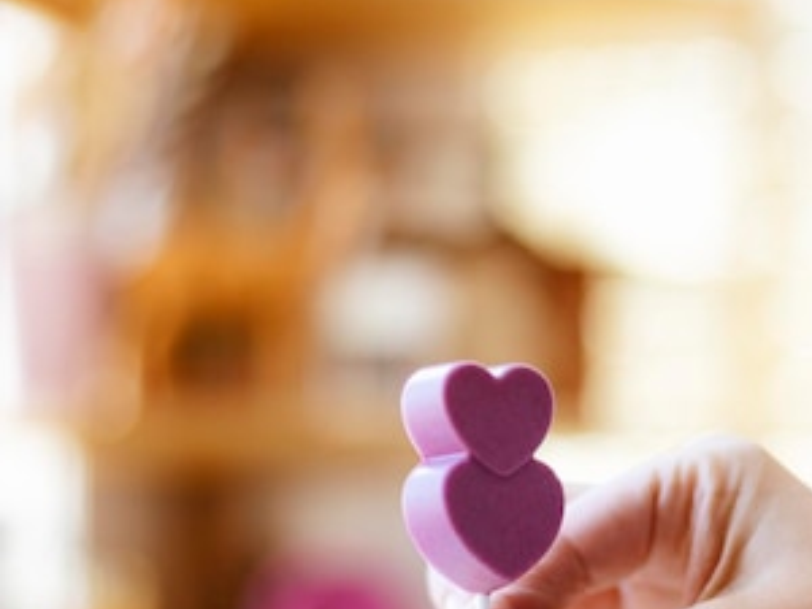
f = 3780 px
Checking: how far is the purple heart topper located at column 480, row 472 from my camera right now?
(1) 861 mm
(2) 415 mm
(1)
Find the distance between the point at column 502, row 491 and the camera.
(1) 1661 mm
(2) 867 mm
(2)
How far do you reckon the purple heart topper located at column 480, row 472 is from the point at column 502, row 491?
8 mm
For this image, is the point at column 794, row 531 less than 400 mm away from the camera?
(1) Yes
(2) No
(2)
